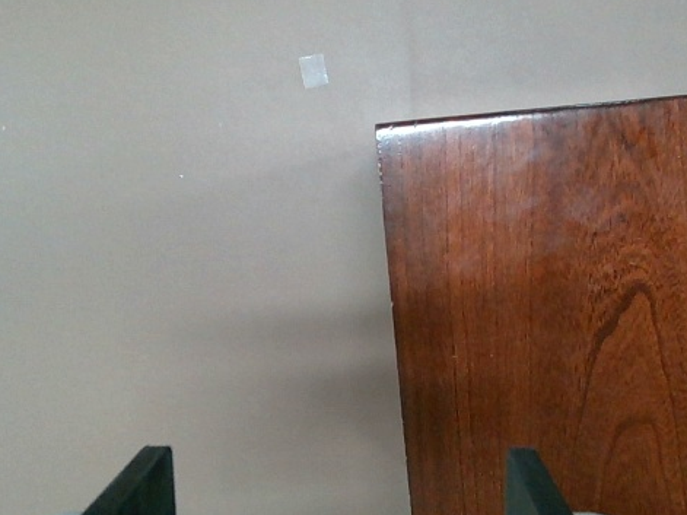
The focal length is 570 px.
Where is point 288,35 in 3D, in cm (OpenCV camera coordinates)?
(-5.3, -21.3, 54.4)

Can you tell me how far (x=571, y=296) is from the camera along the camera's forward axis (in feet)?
1.149

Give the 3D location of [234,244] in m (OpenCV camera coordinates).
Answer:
(-0.109, -0.013, 0.578)

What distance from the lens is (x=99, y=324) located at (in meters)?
0.602

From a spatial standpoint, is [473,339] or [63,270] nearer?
[473,339]

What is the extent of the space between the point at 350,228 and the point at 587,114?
0.277 m

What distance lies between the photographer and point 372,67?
1.778 ft

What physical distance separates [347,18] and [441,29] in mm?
90

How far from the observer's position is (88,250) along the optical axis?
591 mm

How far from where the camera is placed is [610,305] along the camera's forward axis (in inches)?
13.75

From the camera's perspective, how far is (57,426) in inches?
24.47

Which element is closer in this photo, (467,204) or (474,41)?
(467,204)

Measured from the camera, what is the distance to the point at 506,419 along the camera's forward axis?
0.364m

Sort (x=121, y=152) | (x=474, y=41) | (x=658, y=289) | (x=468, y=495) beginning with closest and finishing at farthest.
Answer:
(x=658, y=289), (x=468, y=495), (x=474, y=41), (x=121, y=152)

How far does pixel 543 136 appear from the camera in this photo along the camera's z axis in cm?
33.8

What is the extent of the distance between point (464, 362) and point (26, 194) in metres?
0.477

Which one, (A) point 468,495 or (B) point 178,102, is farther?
(B) point 178,102

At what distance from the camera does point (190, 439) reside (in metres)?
0.611

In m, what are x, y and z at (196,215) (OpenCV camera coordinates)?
(-0.147, -0.042, 0.577)

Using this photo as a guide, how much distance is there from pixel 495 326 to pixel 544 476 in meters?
0.234

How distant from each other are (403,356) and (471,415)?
0.197 feet

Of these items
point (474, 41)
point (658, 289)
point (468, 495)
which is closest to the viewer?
point (658, 289)

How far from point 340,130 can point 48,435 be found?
1.480ft
